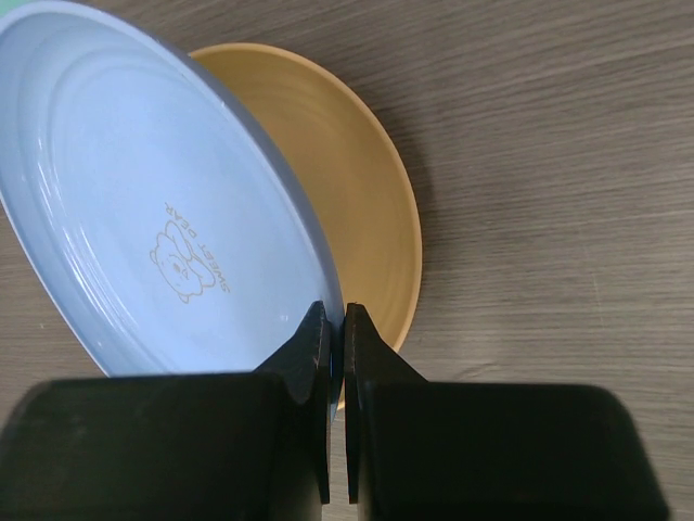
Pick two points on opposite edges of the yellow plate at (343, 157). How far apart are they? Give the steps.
Real size ≈ 13.8 cm
Edges: (258, 45), (417, 300)
Apparent size = √((417 - 258)² + (300 - 45)²) = 301 px
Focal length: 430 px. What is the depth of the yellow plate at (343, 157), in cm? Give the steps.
Distance from the camera = focal length × real size / apparent size = 430 × 13.8 / 301 = 19.7 cm
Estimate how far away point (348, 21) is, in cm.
20.3
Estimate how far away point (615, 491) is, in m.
0.030
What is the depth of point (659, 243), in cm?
17.3
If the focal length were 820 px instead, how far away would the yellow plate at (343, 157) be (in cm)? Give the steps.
Distance from the camera = focal length × real size / apparent size = 820 × 13.8 / 301 = 37.6 cm
